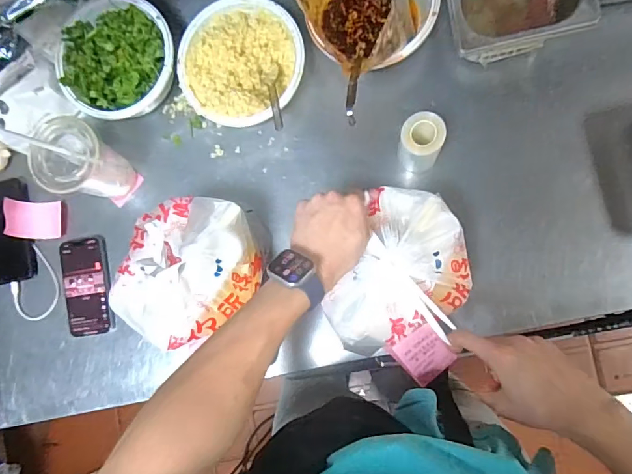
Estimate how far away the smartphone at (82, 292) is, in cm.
69.0
